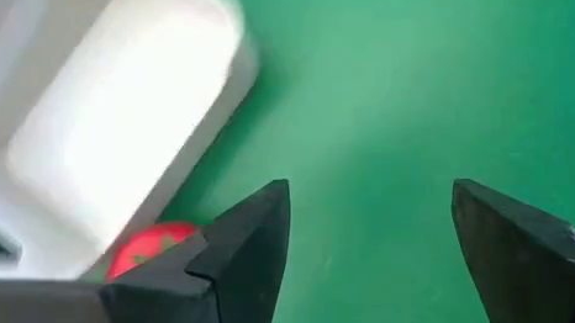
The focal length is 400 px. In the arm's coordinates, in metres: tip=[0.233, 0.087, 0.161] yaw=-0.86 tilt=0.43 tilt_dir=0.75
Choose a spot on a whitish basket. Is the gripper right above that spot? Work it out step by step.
Whitish basket: pixel (124, 118)
Going straight down, the gripper lands at: (355, 182)
Gap right in the image ≈ -0.164 m
Gap up in the image ≈ 0.045 m
Image right, in the arm's axes = (cos(yaw), sin(yaw)) = (cos(-0.86), sin(-0.86)) = (0.652, -0.758)
Image up, in the arm's axes = (-sin(yaw), cos(yaw)) = (0.758, 0.652)
Move = gap right × image right + gap up × image up = -0.164 × (0.652, -0.758) + 0.045 × (0.758, 0.652) = (-0.073, 0.154) m
Goal = tip + move = (0.233, 0.087) + (-0.073, 0.154) = (0.160, 0.241) m
Distance to move = √((-0.073)² + 0.154²) = 0.170 m
Lined up (within 0.02 m)? 0.170 ≥ 0.02, so no
